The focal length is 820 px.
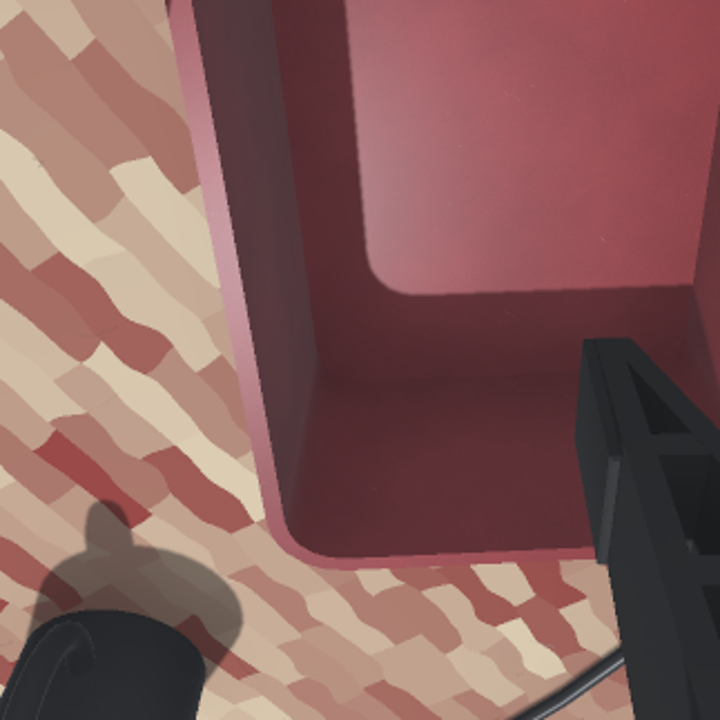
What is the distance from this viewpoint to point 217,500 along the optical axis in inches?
12.62

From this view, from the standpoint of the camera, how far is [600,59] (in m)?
0.211

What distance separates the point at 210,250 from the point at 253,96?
0.079m

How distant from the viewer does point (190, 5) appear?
0.460 ft

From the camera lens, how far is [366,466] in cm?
24.7

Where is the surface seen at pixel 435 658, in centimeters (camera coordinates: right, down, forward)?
(3.4, 12.9, 37.2)

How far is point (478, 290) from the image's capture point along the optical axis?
0.257 meters

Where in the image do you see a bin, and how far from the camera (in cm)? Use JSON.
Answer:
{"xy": [529, 43], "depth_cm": 21.0}

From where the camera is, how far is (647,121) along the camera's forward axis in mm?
220

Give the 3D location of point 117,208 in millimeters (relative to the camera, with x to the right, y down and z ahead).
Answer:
(-71, -46, 251)

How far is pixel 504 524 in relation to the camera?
0.223 m

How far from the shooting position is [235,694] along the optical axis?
0.391 metres
